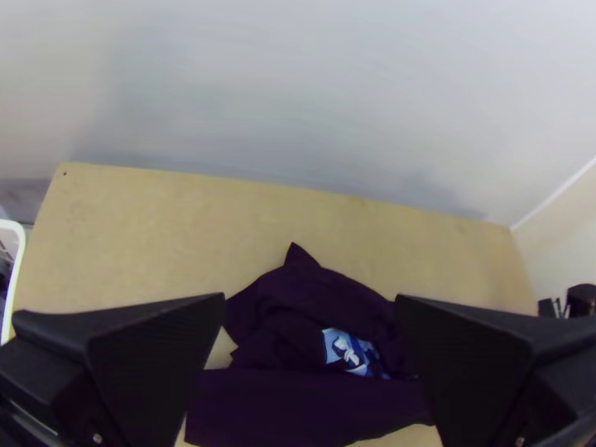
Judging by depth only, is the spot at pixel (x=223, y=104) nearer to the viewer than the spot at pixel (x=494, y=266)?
Yes.
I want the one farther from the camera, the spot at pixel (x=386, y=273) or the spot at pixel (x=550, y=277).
The spot at pixel (x=550, y=277).
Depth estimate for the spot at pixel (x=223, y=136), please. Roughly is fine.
About 51 cm.
